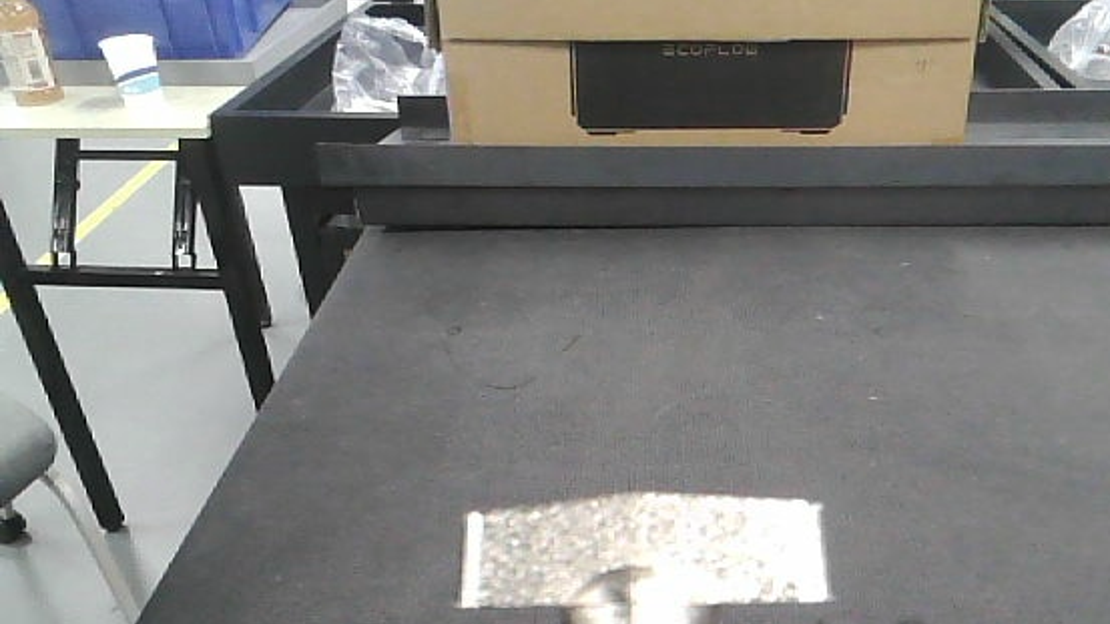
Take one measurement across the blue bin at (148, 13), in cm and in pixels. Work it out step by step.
Actual size ≈ 36.7 cm
Endpoints: (43, 13), (278, 13)
Size in the image = 278 − 43 = 235 px
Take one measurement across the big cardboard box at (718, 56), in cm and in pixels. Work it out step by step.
Actual size ≈ 45.4 cm
Endpoints: (446, 56), (972, 56)
Size in the image = 972 − 446 = 526 px
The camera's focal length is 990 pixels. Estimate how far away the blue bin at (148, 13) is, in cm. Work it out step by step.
Depth = focal length × actual size ÷ size in the image = 990 × 36.7 ÷ 235 = 154.6 cm
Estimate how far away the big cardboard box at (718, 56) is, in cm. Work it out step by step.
Depth = focal length × actual size ÷ size in the image = 990 × 45.4 ÷ 526 = 85.4 cm
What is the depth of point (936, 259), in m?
0.863
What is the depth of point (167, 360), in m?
2.168
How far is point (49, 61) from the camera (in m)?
1.406
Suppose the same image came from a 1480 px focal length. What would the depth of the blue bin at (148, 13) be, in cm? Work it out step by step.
Depth = focal length × actual size ÷ size in the image = 1480 × 36.7 ÷ 235 = 231.1 cm
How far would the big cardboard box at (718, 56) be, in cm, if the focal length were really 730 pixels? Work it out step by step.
Depth = focal length × actual size ÷ size in the image = 730 × 45.4 ÷ 526 = 63.0 cm
